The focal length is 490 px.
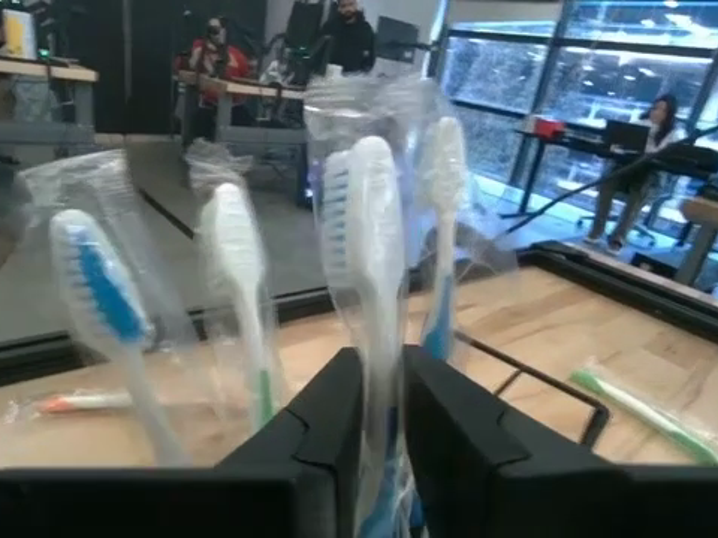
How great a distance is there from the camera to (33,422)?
0.25 meters

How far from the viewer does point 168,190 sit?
141.65 inches

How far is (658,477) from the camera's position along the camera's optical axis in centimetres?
3.5

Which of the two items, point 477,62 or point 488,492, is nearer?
point 488,492

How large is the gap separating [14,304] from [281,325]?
6.630 ft

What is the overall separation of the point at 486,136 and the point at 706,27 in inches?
74.52

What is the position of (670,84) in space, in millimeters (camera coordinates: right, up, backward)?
(2480, 1470, -3932)

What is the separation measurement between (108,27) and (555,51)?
396.9 centimetres

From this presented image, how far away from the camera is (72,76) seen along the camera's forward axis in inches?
95.54

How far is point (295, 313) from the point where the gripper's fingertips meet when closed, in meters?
0.31

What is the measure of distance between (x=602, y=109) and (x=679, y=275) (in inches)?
123.65

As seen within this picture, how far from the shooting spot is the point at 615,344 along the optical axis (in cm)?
48.3

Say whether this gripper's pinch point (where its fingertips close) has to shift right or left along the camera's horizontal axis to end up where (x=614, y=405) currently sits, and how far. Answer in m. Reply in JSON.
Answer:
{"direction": "right", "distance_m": 0.192}

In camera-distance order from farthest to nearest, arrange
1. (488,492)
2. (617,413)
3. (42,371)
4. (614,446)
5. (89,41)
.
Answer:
(89,41)
(617,413)
(614,446)
(42,371)
(488,492)

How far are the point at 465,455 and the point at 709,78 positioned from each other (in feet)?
15.70

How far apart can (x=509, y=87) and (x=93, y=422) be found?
17.061 ft

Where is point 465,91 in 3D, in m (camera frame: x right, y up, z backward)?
(1.120, 1.863, -5.145)

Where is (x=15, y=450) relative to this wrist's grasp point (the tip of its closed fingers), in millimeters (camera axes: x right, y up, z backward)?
(-179, -72, -125)

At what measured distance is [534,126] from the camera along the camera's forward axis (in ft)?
13.98

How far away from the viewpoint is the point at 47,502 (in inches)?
1.32

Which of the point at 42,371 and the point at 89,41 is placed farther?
the point at 89,41

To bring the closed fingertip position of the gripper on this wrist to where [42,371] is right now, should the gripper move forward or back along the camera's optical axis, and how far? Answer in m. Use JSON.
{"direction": "forward", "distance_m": 0.178}

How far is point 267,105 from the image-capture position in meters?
3.52

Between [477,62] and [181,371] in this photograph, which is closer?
[181,371]

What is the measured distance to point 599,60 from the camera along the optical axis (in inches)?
168.29

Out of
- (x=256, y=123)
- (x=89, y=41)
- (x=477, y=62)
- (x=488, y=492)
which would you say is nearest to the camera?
(x=488, y=492)

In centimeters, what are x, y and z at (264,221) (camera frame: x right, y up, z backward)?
(-65.5, 32.3, -331.7)
